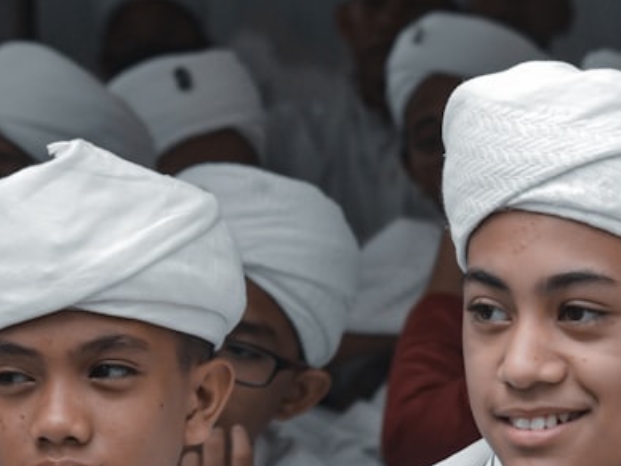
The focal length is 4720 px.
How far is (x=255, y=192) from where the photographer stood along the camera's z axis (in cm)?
829

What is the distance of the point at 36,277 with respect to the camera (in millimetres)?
6095

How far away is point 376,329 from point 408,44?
5.25 feet

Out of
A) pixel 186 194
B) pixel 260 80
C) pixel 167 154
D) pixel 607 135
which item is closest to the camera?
pixel 607 135

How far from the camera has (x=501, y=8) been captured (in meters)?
15.3

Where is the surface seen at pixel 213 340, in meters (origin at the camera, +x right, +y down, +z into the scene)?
(-0.13, 0.15, 6.52)

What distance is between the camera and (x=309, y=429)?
979cm

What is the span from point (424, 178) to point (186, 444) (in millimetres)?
4648

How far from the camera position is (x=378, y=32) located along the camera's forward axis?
560 inches

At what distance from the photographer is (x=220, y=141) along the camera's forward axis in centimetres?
1207

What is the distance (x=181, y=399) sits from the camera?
20.9ft

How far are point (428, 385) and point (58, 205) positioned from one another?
8.59 feet

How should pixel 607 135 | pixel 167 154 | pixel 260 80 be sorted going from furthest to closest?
pixel 260 80, pixel 167 154, pixel 607 135

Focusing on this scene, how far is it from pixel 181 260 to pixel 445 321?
107 inches

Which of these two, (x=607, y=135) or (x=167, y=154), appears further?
(x=167, y=154)

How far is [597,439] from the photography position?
17.6 ft

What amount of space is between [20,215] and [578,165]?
1068 millimetres

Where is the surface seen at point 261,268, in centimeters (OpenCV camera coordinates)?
(-8, 6, 800)

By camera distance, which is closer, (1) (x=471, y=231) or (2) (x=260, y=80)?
(1) (x=471, y=231)

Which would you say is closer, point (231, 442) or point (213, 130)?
point (231, 442)

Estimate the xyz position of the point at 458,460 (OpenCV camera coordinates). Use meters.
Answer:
(0.19, 0.29, 5.96)

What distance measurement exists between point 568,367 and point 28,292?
3.32 feet

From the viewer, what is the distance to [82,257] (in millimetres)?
6125
